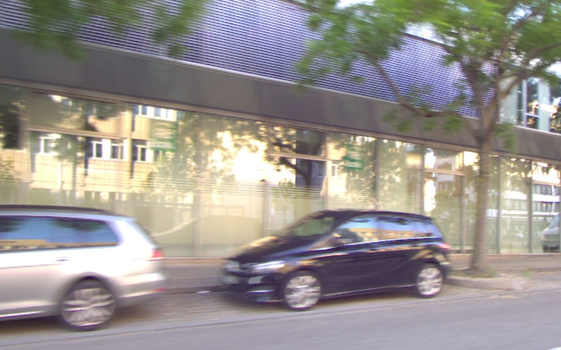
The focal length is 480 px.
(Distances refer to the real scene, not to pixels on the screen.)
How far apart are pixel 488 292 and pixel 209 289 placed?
528cm

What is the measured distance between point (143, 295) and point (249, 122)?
23.8 ft

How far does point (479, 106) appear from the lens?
1077 cm

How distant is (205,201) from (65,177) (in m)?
3.19

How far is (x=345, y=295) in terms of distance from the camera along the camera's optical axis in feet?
27.2

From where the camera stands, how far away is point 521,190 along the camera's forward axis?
1789 cm

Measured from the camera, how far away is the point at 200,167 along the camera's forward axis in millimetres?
12184

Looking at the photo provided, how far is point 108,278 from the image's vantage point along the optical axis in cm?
608

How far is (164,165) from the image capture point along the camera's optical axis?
38.6ft

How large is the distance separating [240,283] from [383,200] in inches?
324

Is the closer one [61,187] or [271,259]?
[271,259]

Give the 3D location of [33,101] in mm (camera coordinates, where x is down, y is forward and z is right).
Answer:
(-1480, 10587, -5222)

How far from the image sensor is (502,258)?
575 inches

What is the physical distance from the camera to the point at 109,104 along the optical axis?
462 inches

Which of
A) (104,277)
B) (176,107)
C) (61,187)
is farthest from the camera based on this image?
(176,107)

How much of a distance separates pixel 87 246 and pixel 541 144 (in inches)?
625

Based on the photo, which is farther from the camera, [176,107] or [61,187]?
[176,107]

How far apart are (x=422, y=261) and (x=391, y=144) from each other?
698cm

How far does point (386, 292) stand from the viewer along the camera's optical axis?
28.7 ft

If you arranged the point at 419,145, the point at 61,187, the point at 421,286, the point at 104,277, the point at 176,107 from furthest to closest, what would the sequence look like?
the point at 419,145
the point at 176,107
the point at 61,187
the point at 421,286
the point at 104,277

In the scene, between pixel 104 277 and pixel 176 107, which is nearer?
pixel 104 277

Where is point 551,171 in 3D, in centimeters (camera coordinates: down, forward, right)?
(-17, 2035, 1179)

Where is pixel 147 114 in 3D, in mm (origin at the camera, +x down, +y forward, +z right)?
(-1417, 12170, -3286)
